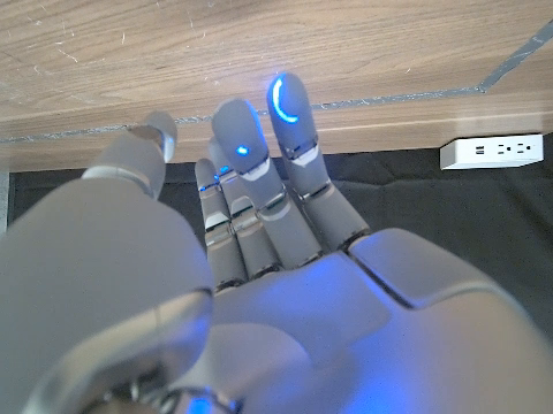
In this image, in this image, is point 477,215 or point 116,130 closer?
point 116,130

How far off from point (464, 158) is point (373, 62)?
0.365 metres

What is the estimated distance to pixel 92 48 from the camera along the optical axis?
0.774 feet

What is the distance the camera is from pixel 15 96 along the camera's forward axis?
31.7 cm

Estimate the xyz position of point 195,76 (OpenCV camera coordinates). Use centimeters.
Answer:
(-9.2, -13.4, 28.6)

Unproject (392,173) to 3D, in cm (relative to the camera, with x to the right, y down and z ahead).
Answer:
(25.9, -7.0, 60.1)

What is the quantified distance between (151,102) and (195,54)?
134 millimetres

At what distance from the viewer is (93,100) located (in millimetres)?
335

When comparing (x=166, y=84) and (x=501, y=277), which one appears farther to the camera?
(x=501, y=277)

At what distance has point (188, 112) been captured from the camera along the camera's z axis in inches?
14.89

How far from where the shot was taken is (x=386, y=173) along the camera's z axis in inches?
23.74

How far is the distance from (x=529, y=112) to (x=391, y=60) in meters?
0.289

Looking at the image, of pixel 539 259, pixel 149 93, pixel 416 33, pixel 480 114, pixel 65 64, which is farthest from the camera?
pixel 539 259

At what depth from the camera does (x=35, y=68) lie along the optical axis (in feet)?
0.859

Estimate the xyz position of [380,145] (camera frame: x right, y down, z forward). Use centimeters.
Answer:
(21.6, -11.8, 55.8)

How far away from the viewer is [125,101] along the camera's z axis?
0.340 meters

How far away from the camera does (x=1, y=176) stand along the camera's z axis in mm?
815

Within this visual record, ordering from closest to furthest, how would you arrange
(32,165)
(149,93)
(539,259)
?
(149,93) → (539,259) → (32,165)

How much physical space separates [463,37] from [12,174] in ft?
4.003

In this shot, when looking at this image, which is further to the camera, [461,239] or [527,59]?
[461,239]

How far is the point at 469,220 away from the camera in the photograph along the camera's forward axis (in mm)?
573

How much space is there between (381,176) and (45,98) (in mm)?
615

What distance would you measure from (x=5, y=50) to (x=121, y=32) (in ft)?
0.413
